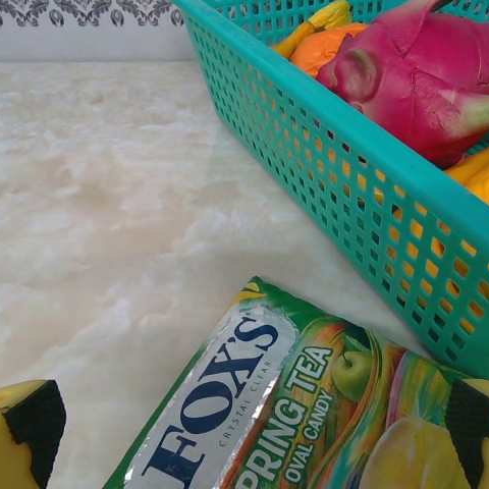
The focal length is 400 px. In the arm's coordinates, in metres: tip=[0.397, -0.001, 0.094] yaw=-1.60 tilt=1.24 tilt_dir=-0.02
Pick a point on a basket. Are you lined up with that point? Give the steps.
Basket: at (358, 204)
Where the gripper would land if lowered straight down: (258, 470)
Error right in the image ≈ 0.044 m
Error up in the image ≈ 0.098 m
Image right, in the arm's axes = (cos(yaw), sin(yaw)) = (cos(-1.60), sin(-1.60)) = (-0.029, -1.000)
Image up, in the arm's axes = (-sin(yaw), cos(yaw)) = (1.000, -0.029)
Move = error right × image right + error up × image up = 0.044 × (-0.029, -1.000) + 0.098 × (1.000, -0.029) = (0.097, -0.047) m
Goal = tip + move = (0.397, -0.001) + (0.097, -0.047) = (0.494, -0.048) m
Distance to move = √(0.097² + (-0.047)²) = 0.108 m
Lined up (within 0.02 m)? 0.108 ≥ 0.02, so no
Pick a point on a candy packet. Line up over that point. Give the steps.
Candy packet: at (286, 408)
Where the gripper would land if lowered straight down: (258, 470)
Error right in the image ≈ 0.010 m
Error up in the image ≈ 0.021 m
Image right, in the arm's axes = (cos(yaw), sin(yaw)) = (cos(-1.60), sin(-1.60)) = (-0.029, -1.000)
Image up, in the arm's axes = (-sin(yaw), cos(yaw)) = (1.000, -0.029)
Move = error right × image right + error up × image up = 0.010 × (-0.029, -1.000) + 0.021 × (1.000, -0.029) = (0.021, -0.011) m
Goal = tip + move = (0.397, -0.001) + (0.021, -0.011) = (0.418, -0.012) m
Distance to move = √(0.021² + (-0.011)²) = 0.024 m
Already lined up (within 0.02 m)? 0.024 ≥ 0.02, so no
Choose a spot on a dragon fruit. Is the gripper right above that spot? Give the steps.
Dragon fruit: at (429, 71)
Where the gripper would land if lowered straight down: (258, 470)
Error right in the image ≈ 0.094 m
Error up in the image ≈ 0.180 m
Image right, in the arm's axes = (cos(yaw), sin(yaw)) = (cos(-1.60), sin(-1.60)) = (-0.029, -1.000)
Image up, in the arm's axes = (-sin(yaw), cos(yaw)) = (1.000, -0.029)
Move = error right × image right + error up × image up = 0.094 × (-0.029, -1.000) + 0.180 × (1.000, -0.029) = (0.177, -0.099) m
Goal = tip + move = (0.397, -0.001) + (0.177, -0.099) = (0.574, -0.100) m
Distance to move = √(0.177² + (-0.099)²) = 0.203 m
Lined up (within 0.02 m)? 0.203 ≥ 0.02, so no
